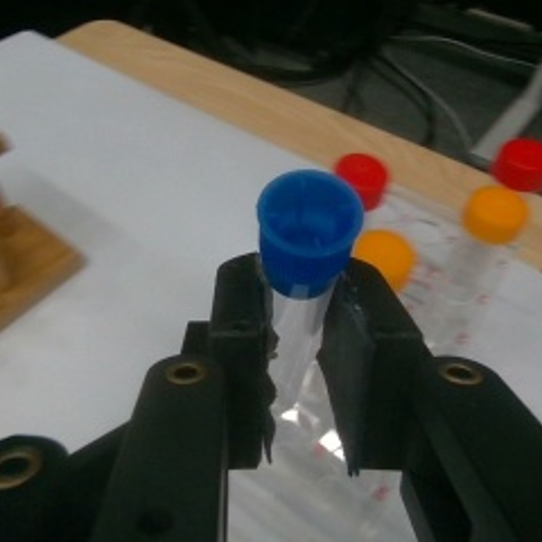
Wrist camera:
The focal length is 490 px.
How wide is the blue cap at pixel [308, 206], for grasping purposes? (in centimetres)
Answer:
1.3
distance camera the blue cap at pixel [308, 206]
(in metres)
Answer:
0.067
